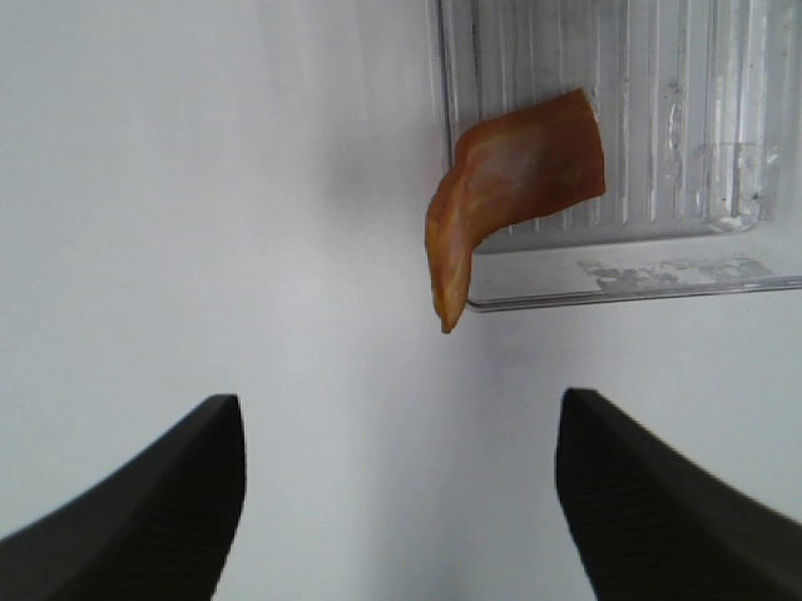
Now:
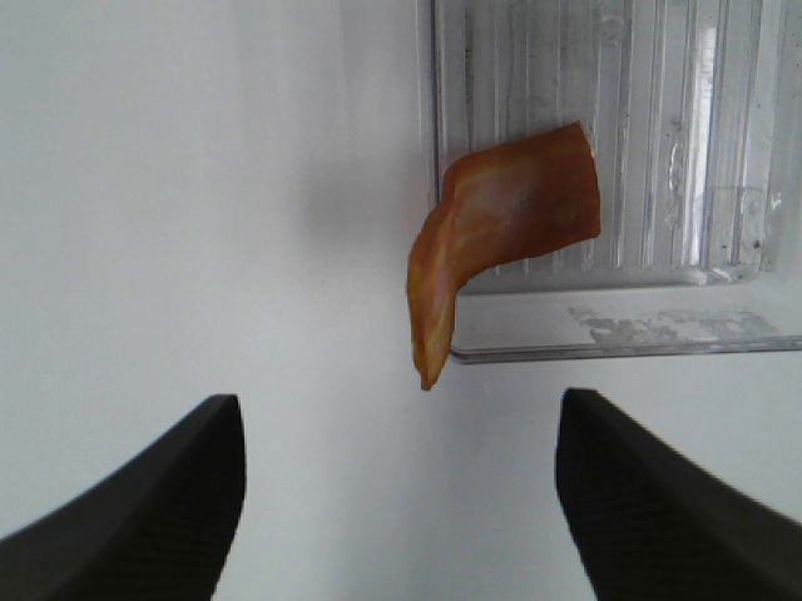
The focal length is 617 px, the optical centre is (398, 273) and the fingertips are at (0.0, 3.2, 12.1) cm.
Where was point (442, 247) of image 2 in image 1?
[456, 207]
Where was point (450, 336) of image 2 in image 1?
[467, 287]
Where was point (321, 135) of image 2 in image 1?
[341, 111]
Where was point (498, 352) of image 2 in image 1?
[511, 301]
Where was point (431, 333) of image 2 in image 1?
[449, 282]
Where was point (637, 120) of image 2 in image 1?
[636, 85]
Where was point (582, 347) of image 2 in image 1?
[589, 294]
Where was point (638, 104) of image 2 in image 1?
[636, 69]
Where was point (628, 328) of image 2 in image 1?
[632, 276]
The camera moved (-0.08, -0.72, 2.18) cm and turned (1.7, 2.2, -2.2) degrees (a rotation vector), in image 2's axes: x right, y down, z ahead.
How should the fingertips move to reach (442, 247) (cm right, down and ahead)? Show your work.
Match in image 1: (456, 207)
Lens distortion: small
Corrected for the turn = (456, 207) rotated by (-1.7, -2.2, 2.2) degrees = (434, 227)
Disparity in y = 227 - 247 = -20 px
Pixels from centre = 227 - 273 = -46 px
Depth = (focal length * move down - pixels from centre * move ahead) / disparity = (617 * (-0.72) - (-46) * 2.18) / (-20) = (-444.24 - (-100.28)) / (-20) = -343.96 / (-20) = 17.2 cm
Right of the camera = (x - centre x) * depth / focal length = (442 - 398) * 17.2 / 617 = 1.2 cm
Down from the camera = (y - centre y) * depth / focal length = (247 - 273) * 17.2 / 617 = -0.7 cm
Offset = (right, down, depth) - fingertips = (1.2, -0.7, 17.2) - (0.0, 3.2, 12.1) = (1.2, -3.9, 5.1) cm
If I closed now, would that point be between the fingertips? no
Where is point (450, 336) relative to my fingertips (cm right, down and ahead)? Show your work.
Match in image 1: (467, 287)
Lens distortion: small
Corrected for the turn = (467, 287) rotated by (-1.7, -2.2, 2.2) degrees = (442, 307)
Disparity in y = 307 - 336 = -29 px
Pixels from centre = 307 - 273 = 34 px
Depth = (focal length * move down - pixels from centre * move ahead) / disparity = (617 * (-0.72) - 34 * 2.18) / (-29) = (-444.24 - 74.12) / (-29) = -518.36 / (-29) = 17.9 cm
Right of the camera = (x - centre x) * depth / focal length = (450 - 398) * 17.9 / 617 = 1.5 cm
Down from the camera = (y - centre y) * depth / focal length = (336 - 273) * 17.9 / 617 = 1.8 cm
Offset = (right, down, depth) - fingertips = (1.5, 1.8, 17.9) - (0.0, 3.2, 12.1) = (1.5, -1.4, 5.8) cm
If I closed now, would that point be between the fingertips? no
